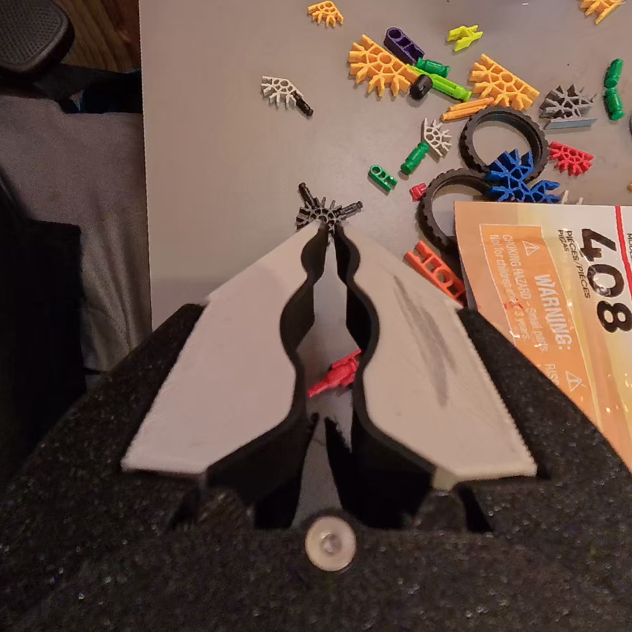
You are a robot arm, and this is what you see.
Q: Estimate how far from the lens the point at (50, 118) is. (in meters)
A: 0.308
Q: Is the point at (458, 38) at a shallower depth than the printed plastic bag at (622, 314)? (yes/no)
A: No
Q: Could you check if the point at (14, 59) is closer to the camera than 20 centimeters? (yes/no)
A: No
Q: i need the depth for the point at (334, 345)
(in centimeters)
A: 18.0
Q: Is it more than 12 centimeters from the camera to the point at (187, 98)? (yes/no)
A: Yes
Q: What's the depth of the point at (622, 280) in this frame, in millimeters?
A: 187
